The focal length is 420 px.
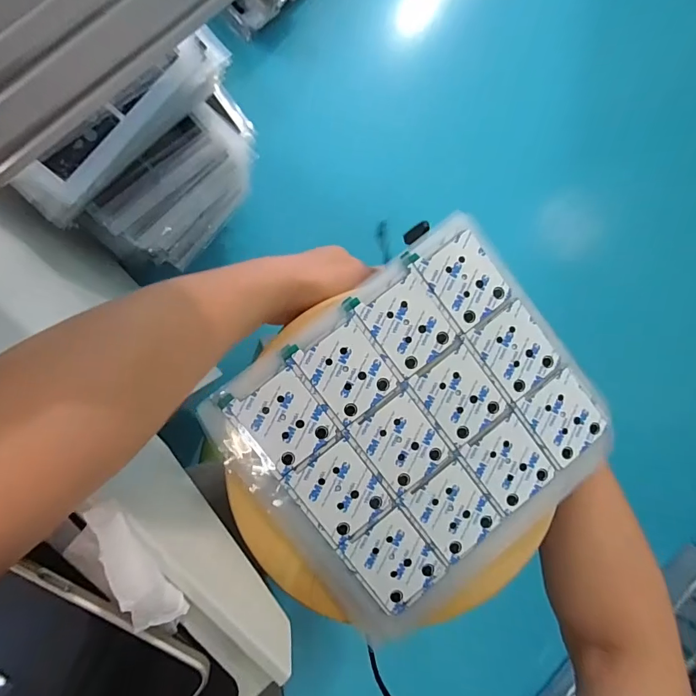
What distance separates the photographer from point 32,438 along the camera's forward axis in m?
0.160

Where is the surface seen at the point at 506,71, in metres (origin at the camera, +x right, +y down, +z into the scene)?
(0.691, -1.202, 1.832)

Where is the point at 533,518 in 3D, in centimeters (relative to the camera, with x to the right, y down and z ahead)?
(15.6, 14.3, 35.3)

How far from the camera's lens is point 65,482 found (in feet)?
0.558

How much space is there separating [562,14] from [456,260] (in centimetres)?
182.3

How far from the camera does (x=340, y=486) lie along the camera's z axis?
1.070 feet

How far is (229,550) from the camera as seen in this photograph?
323mm

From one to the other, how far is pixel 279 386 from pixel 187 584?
0.139 metres

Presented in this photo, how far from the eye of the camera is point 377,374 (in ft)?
1.078

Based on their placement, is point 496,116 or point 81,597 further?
point 496,116

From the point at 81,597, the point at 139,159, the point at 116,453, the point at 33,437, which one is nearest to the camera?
the point at 33,437

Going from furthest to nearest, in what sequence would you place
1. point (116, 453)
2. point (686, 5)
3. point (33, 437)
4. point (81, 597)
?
1. point (686, 5)
2. point (81, 597)
3. point (116, 453)
4. point (33, 437)

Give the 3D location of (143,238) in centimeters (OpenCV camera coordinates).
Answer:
(-29.1, -15.6, 59.8)

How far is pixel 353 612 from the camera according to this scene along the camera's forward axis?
338 mm

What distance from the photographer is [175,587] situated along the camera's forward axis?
0.814 ft

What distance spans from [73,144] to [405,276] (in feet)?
1.174

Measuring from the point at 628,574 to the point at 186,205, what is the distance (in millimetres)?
679

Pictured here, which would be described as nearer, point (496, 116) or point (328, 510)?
point (328, 510)

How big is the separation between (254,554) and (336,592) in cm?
7.2

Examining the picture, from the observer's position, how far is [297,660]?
3.768ft

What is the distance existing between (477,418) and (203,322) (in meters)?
0.221

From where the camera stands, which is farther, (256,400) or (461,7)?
(461,7)

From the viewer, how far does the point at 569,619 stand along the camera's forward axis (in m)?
0.385
